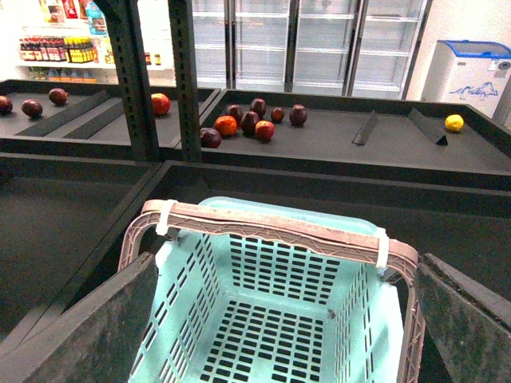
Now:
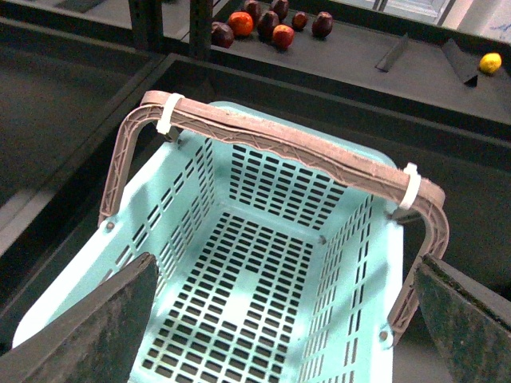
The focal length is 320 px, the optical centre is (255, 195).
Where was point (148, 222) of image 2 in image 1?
[155, 319]
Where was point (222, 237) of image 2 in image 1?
[231, 326]
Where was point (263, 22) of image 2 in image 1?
[246, 121]
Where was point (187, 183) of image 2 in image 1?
[190, 276]
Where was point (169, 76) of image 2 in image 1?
[166, 181]
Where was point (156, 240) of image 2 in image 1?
[165, 337]
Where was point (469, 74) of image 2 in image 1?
[438, 135]
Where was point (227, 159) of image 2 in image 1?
[226, 248]
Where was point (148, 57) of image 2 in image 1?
[146, 167]
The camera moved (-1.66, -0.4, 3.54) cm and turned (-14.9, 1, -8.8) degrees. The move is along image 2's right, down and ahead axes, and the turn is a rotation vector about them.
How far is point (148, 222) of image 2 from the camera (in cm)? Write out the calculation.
In image 1: (155, 319)
Lens distortion: small
With the camera's turn undone = (155, 319) rotated by (14.9, -1, 8.8) degrees = (144, 215)
Shift in y = 215 - 222 = -7 px, too small to triangulate
Depth by eye ≈ 36.2 cm
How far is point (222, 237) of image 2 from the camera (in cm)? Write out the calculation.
In image 1: (231, 326)
Lens distortion: small
With the camera's turn undone = (231, 326) rotated by (14.9, -1, 8.8) degrees = (215, 232)
Shift in x = 215 - 222 = -7 px, too small to triangulate
Depth by eye ≈ 54.1 cm
